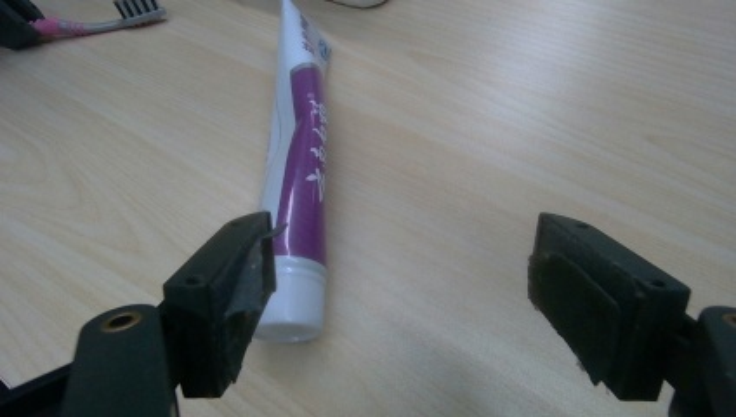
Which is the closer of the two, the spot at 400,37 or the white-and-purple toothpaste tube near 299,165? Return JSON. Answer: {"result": "white-and-purple toothpaste tube near 299,165"}
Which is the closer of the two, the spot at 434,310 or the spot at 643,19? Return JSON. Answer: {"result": "spot at 434,310"}
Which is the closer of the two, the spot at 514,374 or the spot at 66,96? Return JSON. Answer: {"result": "spot at 514,374"}
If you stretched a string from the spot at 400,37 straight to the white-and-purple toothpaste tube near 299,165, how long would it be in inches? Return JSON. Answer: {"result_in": 6.1}
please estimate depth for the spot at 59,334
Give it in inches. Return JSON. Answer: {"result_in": 5.9}
